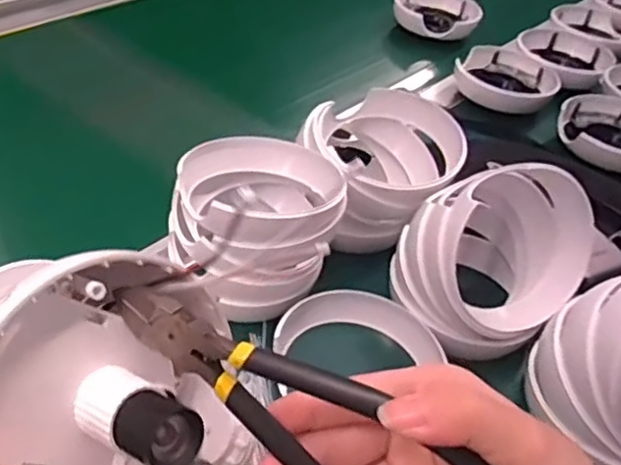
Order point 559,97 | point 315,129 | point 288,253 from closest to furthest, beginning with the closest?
1. point 288,253
2. point 315,129
3. point 559,97

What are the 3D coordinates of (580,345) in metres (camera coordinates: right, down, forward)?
(0.163, 0.069, 0.413)

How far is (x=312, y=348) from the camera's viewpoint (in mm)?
484

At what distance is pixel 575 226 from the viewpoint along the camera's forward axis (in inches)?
19.10

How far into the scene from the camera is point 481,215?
1.792 feet

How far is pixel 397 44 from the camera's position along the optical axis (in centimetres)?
93.0

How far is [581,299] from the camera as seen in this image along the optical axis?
440 millimetres

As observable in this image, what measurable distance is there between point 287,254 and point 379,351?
104 mm

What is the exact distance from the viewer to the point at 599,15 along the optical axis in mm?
973

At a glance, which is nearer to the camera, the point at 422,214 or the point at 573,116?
the point at 422,214

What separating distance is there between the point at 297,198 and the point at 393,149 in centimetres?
11.3

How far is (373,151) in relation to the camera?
23.72 inches

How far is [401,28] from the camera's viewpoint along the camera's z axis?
92.0 cm

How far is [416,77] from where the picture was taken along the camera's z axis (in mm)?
931

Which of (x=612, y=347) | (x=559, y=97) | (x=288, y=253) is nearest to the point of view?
(x=612, y=347)

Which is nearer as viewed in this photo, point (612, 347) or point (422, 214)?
point (612, 347)

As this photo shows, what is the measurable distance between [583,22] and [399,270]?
659mm

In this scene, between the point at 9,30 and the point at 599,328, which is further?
the point at 9,30

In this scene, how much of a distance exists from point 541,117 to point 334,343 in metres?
0.41

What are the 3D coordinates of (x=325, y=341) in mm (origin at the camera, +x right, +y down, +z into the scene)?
(10, 81, 486)

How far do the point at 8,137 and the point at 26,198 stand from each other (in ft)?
0.30

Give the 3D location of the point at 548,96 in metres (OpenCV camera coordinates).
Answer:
(0.260, -0.149, 0.740)

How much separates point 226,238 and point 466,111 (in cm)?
43.4
